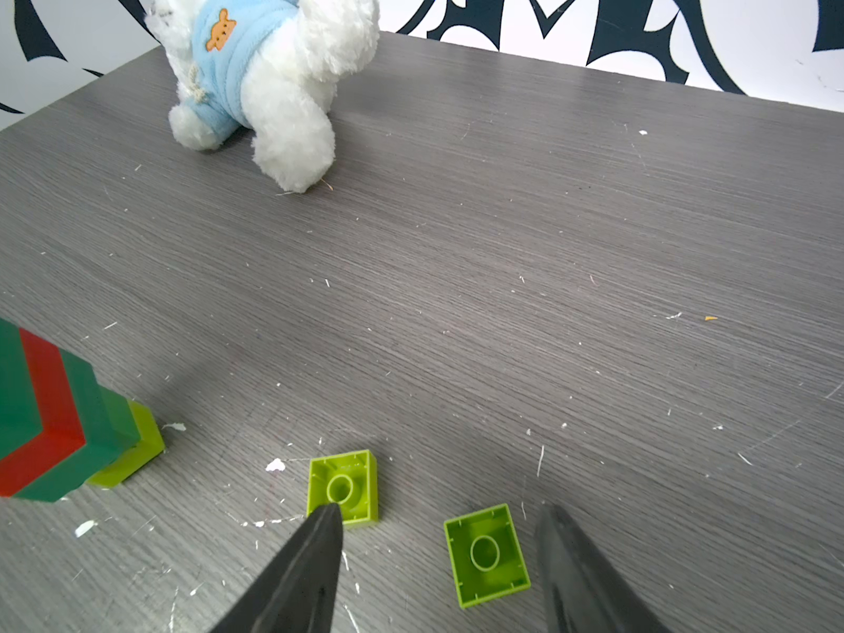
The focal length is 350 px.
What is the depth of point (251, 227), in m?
0.32
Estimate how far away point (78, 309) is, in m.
0.28
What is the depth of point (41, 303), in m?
0.29
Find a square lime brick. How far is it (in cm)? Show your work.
Position in the image: (486, 557)
Edge pixels: (452, 565), (519, 546)
Size in the image = sqrt((519 - 452)^2 + (565 - 546)^2) = 70 px
Real size: about 3.1 cm
Depth = focal length * real size / size in the image = 350 * 3.1 / 70 = 15.5 cm
